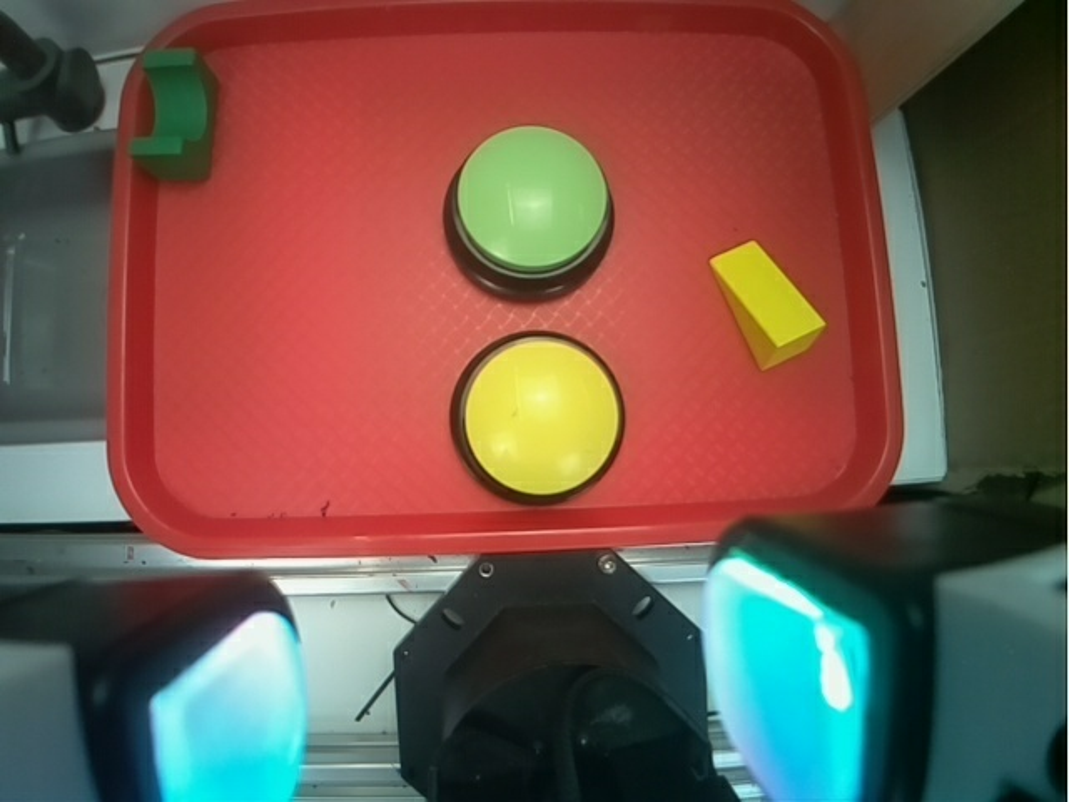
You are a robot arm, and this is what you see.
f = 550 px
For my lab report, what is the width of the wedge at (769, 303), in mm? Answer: Best guess: 34 mm.
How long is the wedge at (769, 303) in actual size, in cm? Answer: I make the wedge at (769, 303) about 6.7 cm.
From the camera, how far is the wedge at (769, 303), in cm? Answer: 28.0 cm or so.
